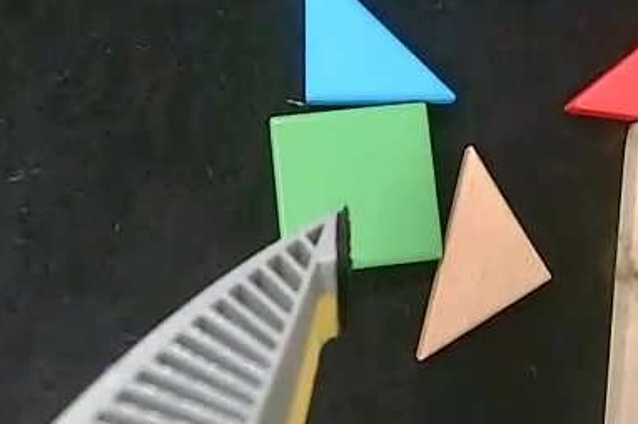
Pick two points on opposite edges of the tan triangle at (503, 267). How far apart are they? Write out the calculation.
Physical size ≈ 2.4 cm
Edges: (444, 253), (550, 278)
Size in pixels = sqrt((550 - 444)^2 + (278 - 253)^2) = 109 px
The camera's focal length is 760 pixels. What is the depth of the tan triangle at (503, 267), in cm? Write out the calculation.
Depth = focal length * physical size / size in pixels = 760 * 2.4 / 109 = 16.7 cm
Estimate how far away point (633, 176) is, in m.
0.17
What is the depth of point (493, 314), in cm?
16.8
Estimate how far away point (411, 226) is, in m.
0.17
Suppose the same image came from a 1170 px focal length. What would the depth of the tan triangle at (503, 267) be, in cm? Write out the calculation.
Depth = focal length * physical size / size in pixels = 1170 * 2.4 / 109 = 25.8 cm
